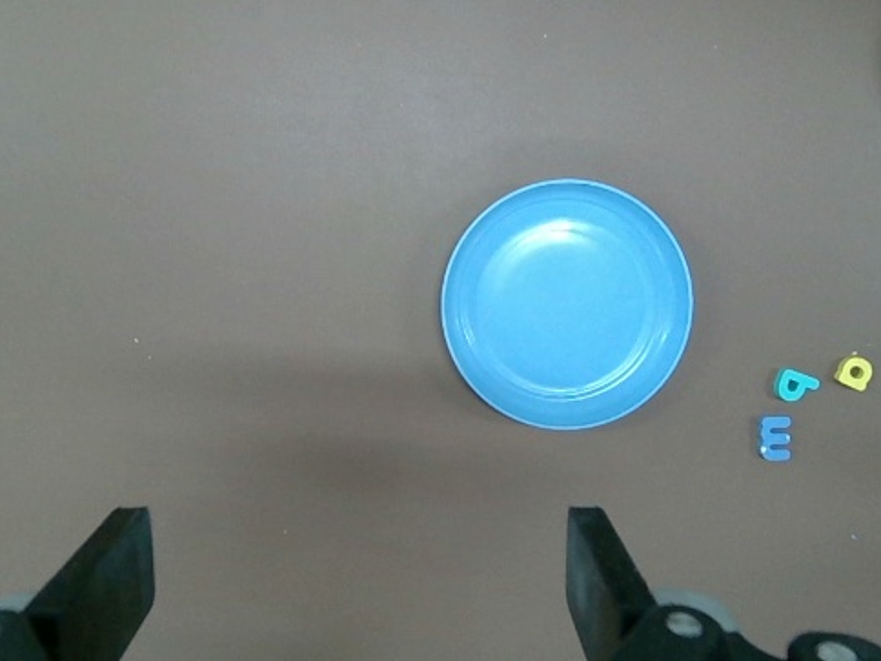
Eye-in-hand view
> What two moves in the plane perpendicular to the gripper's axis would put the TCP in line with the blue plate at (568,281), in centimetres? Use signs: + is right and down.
(14, -1)
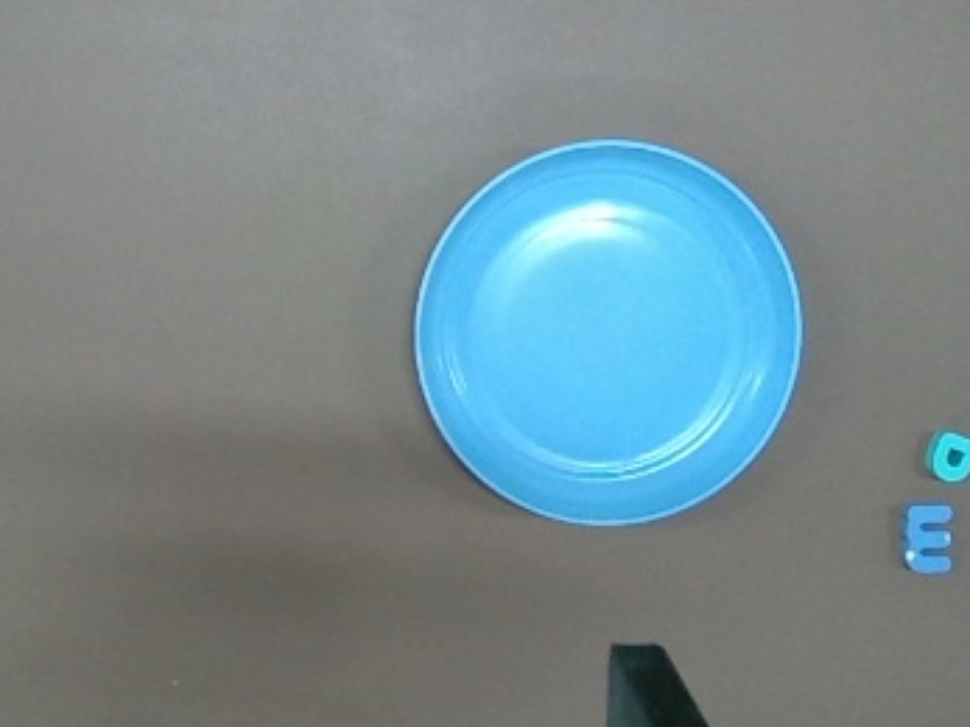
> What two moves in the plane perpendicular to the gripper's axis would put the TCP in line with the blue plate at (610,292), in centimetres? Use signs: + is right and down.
(14, -1)
